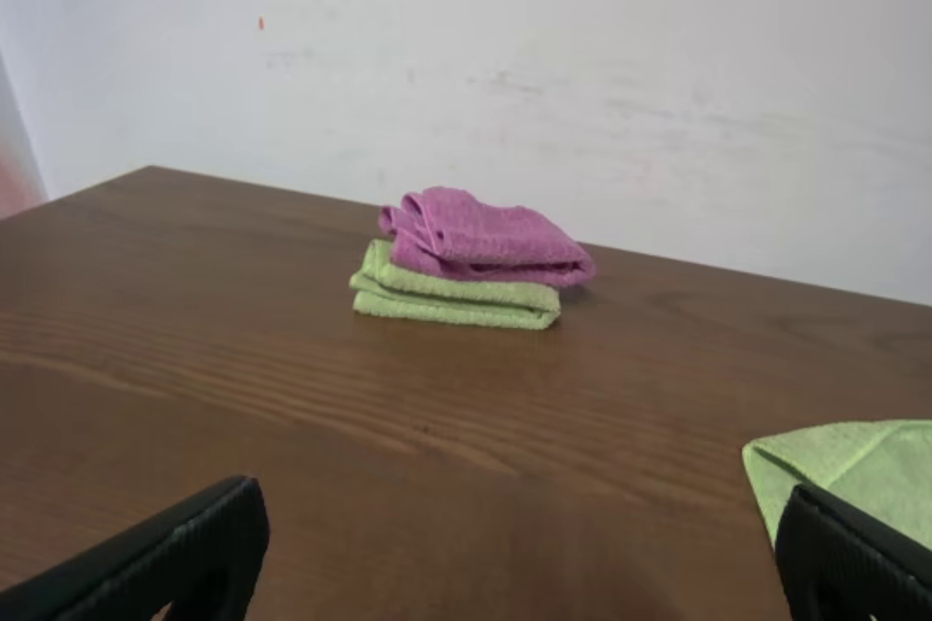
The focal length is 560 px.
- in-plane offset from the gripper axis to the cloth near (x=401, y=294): Left: 0.092 m / down: 0.108 m.
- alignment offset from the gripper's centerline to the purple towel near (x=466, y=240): Left: 0.039 m / down: 0.065 m.
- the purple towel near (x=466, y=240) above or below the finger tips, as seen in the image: Above.
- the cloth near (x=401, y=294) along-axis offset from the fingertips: 0.327 m.
